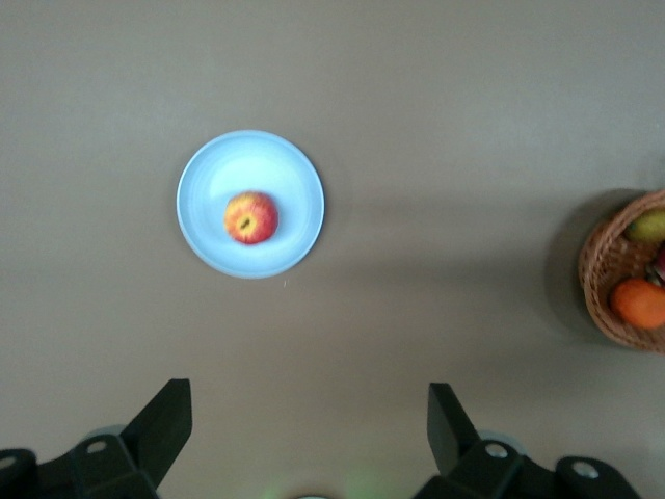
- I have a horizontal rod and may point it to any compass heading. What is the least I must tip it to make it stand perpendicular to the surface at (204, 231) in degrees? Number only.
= 75
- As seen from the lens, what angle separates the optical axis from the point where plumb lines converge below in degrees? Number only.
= 13
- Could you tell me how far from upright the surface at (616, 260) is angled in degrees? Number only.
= 84
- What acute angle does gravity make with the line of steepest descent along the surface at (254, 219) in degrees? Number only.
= 87
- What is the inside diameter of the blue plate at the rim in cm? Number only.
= 18.9
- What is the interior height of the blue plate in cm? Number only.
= 1.5
